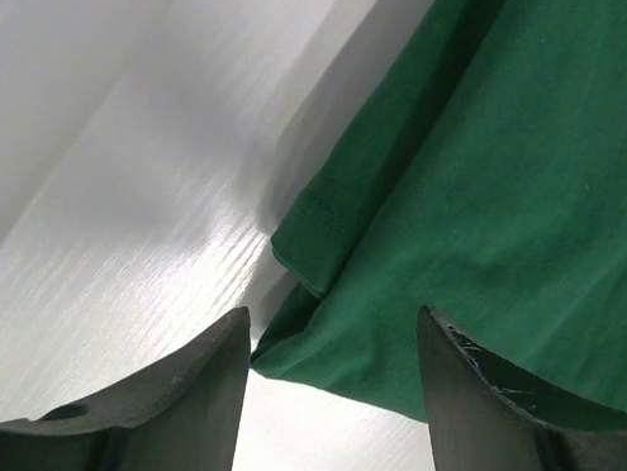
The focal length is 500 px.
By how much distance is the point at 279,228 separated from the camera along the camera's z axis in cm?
17.4

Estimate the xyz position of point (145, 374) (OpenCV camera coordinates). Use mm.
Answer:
(-33, 27, 96)

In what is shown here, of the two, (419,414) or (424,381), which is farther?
(419,414)

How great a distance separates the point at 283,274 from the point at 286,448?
0.088 meters

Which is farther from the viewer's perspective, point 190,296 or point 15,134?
point 190,296

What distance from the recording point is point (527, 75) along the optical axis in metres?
0.177

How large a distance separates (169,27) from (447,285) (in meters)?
0.138

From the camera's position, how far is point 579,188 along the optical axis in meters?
0.211

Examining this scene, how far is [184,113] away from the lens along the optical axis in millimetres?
152

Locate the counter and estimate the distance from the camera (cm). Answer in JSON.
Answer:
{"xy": [145, 244], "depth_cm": 16.3}

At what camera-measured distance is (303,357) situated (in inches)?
7.53

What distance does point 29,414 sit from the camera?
17.2 cm

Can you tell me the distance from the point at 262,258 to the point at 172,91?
6.3 cm

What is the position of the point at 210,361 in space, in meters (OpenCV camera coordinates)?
(-0.022, 0.026, 0.104)

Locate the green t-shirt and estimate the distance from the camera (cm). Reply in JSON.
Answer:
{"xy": [537, 181], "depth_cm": 20.0}

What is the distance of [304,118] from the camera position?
6.47 inches

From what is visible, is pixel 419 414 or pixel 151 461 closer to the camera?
pixel 151 461

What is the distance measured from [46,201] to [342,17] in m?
0.105

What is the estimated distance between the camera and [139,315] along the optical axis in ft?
0.563
